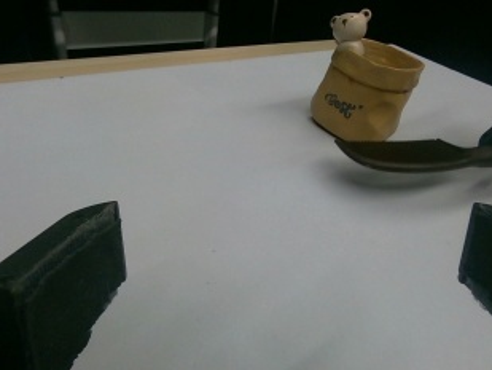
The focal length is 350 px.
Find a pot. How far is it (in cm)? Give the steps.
Position in the image: (365, 91)
Edge pixels: (329, 68), (414, 88)
Size in the image = √((414 - 329)² + (88 - 68)²) = 87 px
Real size ≈ 7.5 cm
Depth = focal length · real size / size in the image = 350 · 7.5 / 87 = 30.2 cm
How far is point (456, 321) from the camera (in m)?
0.19
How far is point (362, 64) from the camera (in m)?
0.28
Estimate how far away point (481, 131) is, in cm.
40.6
